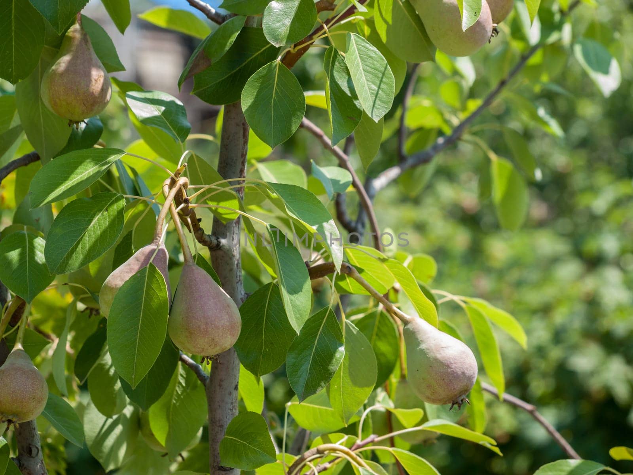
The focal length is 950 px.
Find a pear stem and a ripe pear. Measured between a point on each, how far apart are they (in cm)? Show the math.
Pear stem: pixel (177, 220), depth ≈ 57.4 cm
Ripe pear: pixel (76, 79), depth ≈ 61.9 cm
Offset in the image plane ≈ 11.7 cm
Depth offset = 61.9 - 57.4 = 4.5 cm
Straight-line distance = √(offset in the image plane² + depth offset²) = √(11.7² + 4.5²) = 12.5 cm
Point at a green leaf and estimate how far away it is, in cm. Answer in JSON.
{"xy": [138, 323], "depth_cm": 55.7}
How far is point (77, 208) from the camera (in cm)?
59.2
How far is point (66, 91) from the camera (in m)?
0.616
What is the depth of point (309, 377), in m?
0.610
